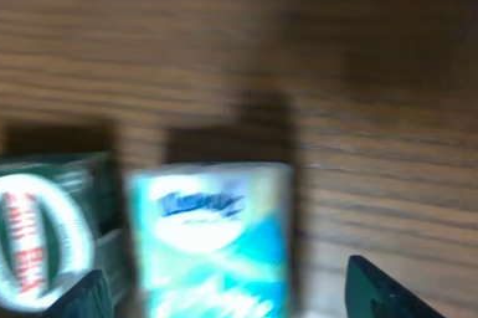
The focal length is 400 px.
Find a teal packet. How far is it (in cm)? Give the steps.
Location: (209, 210)
Opposite edges: (140, 270), (287, 270)
Span in pixels = 287 − 140 = 147 px
Actual span ≈ 5.1 cm
Depth = focal length × actual span ÷ span in pixels = 400 × 5.1 ÷ 147 = 13.9 cm
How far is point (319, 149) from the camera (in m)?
0.15
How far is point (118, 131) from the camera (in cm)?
16.7
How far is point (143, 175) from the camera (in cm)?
13.9
